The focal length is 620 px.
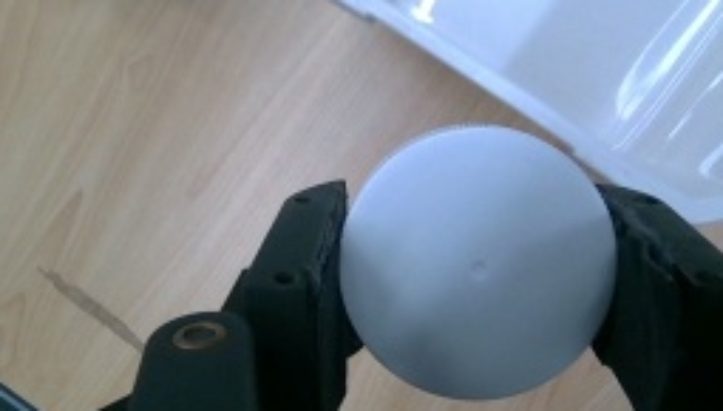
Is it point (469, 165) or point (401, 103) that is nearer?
point (469, 165)

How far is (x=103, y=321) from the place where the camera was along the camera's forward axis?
1.159ft

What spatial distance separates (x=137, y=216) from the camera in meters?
0.342

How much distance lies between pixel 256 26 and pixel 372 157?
0.088 m

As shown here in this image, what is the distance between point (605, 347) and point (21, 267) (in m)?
0.351

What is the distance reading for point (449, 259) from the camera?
0.297 ft

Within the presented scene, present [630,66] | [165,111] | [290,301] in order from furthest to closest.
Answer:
1. [165,111]
2. [630,66]
3. [290,301]

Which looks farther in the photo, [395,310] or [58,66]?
[58,66]

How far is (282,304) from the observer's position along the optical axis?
7.6cm

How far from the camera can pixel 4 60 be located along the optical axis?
0.346m

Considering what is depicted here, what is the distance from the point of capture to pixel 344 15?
30.8 cm

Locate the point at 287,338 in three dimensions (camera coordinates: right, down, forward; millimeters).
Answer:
(-9, 17, 77)

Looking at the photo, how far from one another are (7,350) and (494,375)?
14.20 inches

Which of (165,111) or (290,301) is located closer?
(290,301)

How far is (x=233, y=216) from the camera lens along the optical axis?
331mm

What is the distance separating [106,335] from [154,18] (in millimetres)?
176

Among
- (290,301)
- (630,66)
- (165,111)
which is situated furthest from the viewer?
(165,111)

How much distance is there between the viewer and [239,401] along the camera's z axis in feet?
0.201

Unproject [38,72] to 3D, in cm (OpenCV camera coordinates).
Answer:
(-17.3, -7.1, 34.3)

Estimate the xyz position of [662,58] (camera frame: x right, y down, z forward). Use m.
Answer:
(0.142, -0.070, 0.281)

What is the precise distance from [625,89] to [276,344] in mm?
260

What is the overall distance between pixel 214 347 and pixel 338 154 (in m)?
0.250

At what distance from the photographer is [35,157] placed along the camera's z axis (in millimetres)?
349
